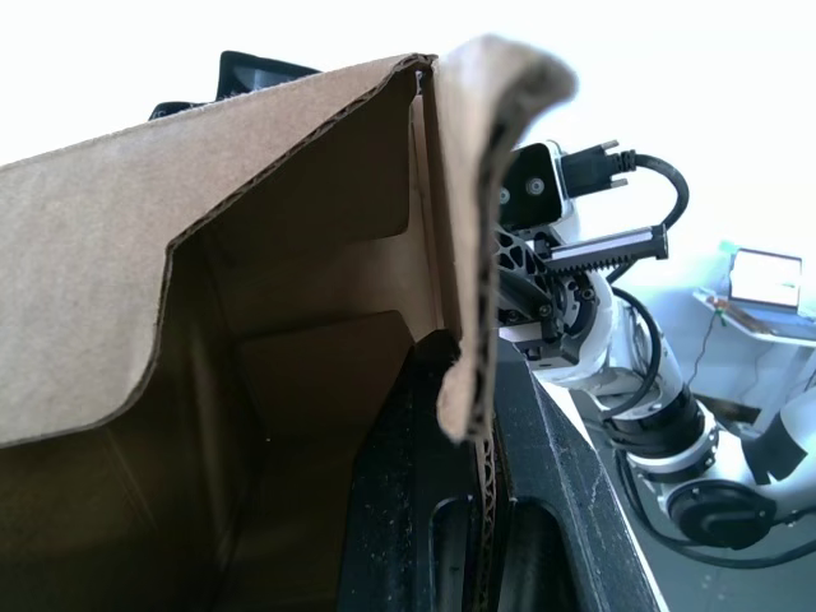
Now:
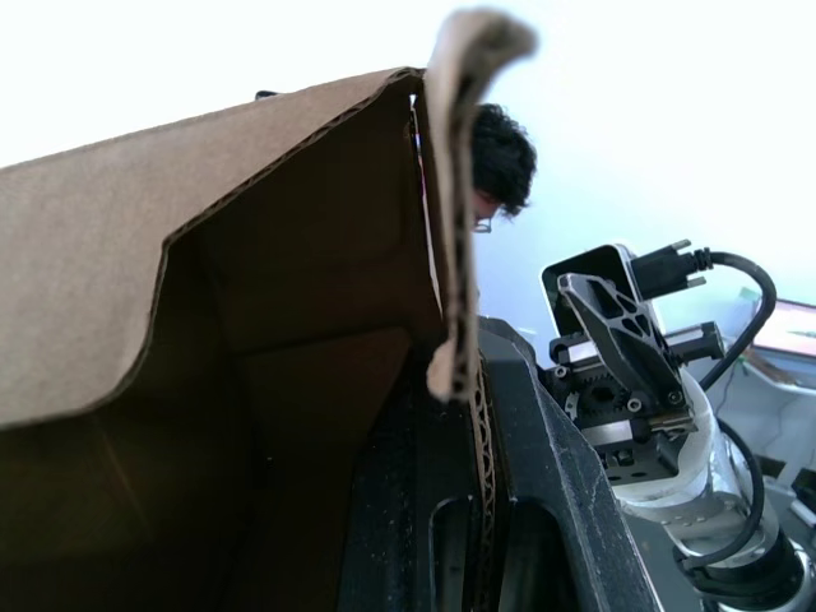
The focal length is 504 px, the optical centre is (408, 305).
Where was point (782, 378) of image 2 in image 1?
[758, 328]
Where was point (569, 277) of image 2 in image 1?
moved
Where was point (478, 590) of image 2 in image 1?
on the gripper
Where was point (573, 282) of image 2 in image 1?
moved
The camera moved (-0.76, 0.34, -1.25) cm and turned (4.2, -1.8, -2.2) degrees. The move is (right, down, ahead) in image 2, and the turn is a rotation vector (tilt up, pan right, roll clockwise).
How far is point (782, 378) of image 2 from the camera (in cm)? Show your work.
Same point in image 1: (758, 328)
Lens distortion: small
Corrected for the turn = (758, 328) rotated by (-4.2, 1.8, 2.2) degrees = (783, 380)
Shift in y = 380 - 378 = 2 px, too small to triangulate
Depth: about 113.4 cm
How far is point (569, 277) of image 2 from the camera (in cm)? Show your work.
Same point in image 1: it moved, so can't triangulate
Depth: about 16.4 cm
